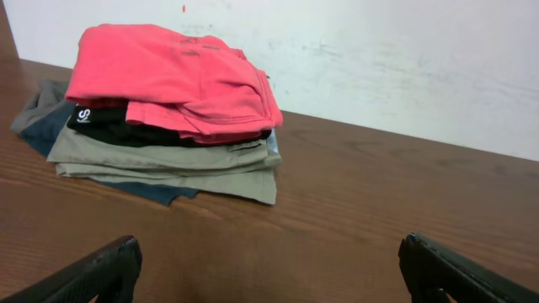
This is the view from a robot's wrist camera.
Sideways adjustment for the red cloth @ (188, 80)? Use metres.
left by 0.092 metres
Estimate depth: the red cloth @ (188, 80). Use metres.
~0.301 metres
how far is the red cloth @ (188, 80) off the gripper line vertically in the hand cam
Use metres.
up by 0.011 metres
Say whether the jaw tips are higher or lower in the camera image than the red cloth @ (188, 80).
lower
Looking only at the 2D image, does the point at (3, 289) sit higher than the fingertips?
no
